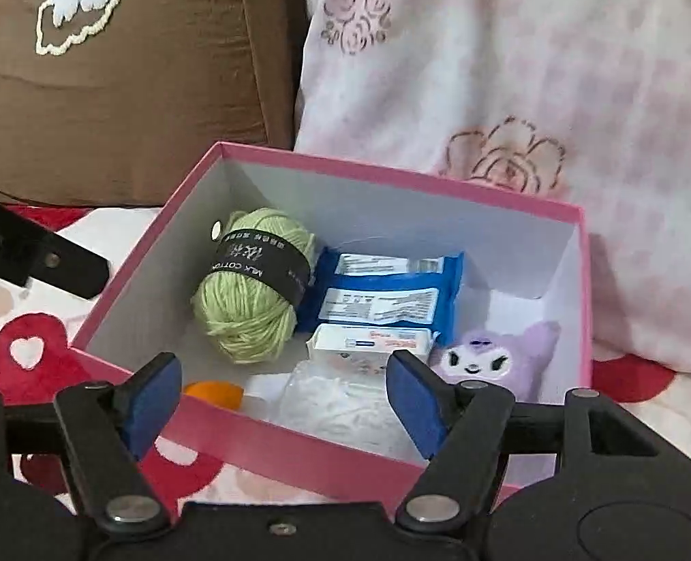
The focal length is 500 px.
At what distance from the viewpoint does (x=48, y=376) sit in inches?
12.72

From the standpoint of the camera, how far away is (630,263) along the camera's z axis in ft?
1.01

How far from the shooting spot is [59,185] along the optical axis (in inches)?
16.49

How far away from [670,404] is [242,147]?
359 mm

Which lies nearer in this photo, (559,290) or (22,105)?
(559,290)

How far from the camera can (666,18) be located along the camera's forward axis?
0.23 meters

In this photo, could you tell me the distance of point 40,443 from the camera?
7.8 centimetres

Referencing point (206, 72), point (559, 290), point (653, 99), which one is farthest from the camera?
point (206, 72)

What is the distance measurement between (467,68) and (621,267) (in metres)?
0.17

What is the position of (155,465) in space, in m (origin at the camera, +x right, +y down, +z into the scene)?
(-0.115, 0.118, 0.289)

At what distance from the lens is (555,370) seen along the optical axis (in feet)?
0.91

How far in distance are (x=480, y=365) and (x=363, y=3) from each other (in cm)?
24.7

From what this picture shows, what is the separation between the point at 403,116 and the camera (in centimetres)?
34.3

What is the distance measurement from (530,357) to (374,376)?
3.82 inches

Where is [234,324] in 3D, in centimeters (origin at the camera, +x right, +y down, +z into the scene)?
(-6.7, 2.7, 30.4)

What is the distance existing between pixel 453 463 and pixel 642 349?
0.32m

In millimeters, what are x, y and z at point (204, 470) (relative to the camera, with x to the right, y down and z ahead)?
(-84, 118, 290)

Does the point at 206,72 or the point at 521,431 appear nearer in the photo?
the point at 521,431

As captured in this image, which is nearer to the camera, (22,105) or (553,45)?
(553,45)

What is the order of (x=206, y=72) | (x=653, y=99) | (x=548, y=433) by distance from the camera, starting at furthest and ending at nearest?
(x=206, y=72)
(x=653, y=99)
(x=548, y=433)

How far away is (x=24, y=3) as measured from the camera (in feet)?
1.26

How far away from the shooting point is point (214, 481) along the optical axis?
28.7 centimetres

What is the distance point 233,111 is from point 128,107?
9.2 cm
